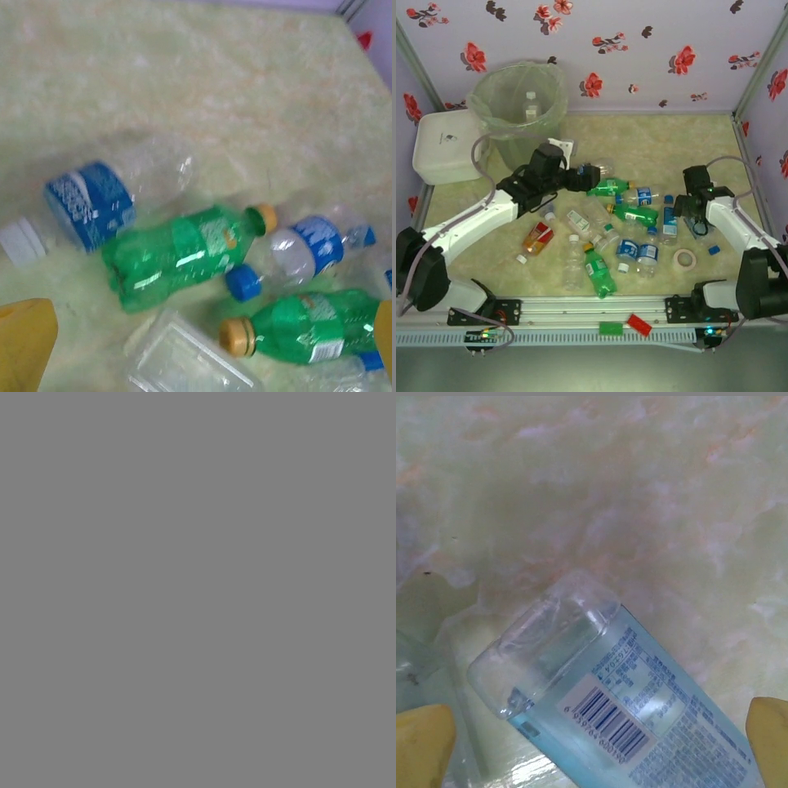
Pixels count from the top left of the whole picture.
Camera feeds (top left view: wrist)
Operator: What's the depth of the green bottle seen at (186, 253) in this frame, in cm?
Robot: 25 centimetres
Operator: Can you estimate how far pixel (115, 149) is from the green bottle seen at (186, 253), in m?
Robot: 0.14 metres
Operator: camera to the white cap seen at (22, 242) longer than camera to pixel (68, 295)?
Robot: no
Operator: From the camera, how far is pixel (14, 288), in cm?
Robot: 25 centimetres
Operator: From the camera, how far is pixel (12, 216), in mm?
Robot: 269 millimetres
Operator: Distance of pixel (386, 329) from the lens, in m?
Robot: 0.09 metres
